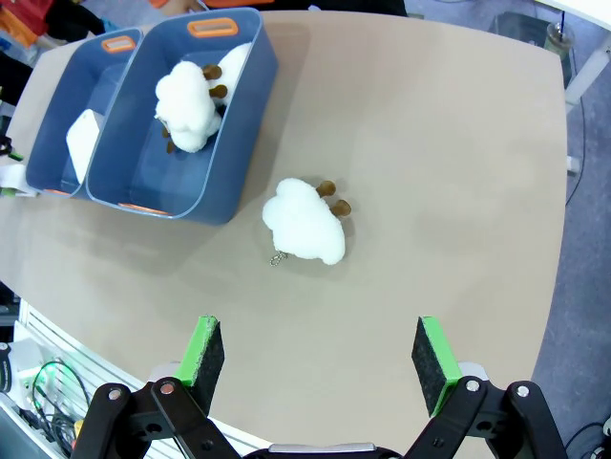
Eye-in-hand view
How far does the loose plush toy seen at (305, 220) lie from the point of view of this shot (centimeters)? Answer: ~36.3 cm
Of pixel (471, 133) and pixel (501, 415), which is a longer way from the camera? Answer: Pixel (471, 133)
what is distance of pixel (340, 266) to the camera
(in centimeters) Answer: ~39.1 cm
